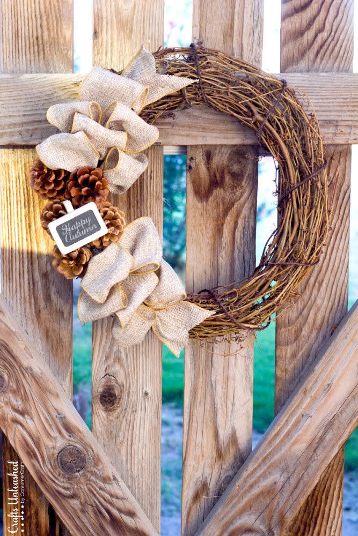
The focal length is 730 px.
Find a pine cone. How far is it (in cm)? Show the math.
Position in the image: (111, 225)
Opposite edges: (104, 247), (115, 206)
Apparent size = sqrt((115 - 104)^2 + (247 - 206)^2) = 42 px
Physical size: about 6.5 cm
Distance from the camera = focal length * physical size / apparent size = 730 * 6.5 / 42 = 113.0 cm
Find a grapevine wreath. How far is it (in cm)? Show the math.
Position in the image: (137, 244)
Opposite edges: (169, 347), (182, 49)
Apparent size = sqrt((182 - 169)^2 + (347 - 49)^2) = 298 px
Physical size: about 47.2 cm
Distance from the camera = focal length * physical size / apparent size = 730 * 47.2 / 298 = 115.6 cm
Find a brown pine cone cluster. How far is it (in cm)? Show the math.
Position in the image: (79, 197)
Opposite edges: (61, 169), (85, 272)
Apparent size = sqrt((85 - 61)^2 + (272 - 169)^2) = 106 px
Physical size: about 16.2 cm
Distance from the camera = focal length * physical size / apparent size = 730 * 16.2 / 106 = 111.6 cm
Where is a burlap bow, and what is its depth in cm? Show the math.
Position in the image: (109, 122)
Opposite edges: (64, 168), (156, 72)
Apparent size = sqrt((156 - 64)^2 + (168 - 72)^2) = 133 px
Physical size: about 20.6 cm
Distance from the camera = focal length * physical size / apparent size = 730 * 20.6 / 133 = 113.1 cm
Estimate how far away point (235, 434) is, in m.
1.282
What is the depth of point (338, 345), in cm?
124.8
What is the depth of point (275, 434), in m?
1.255
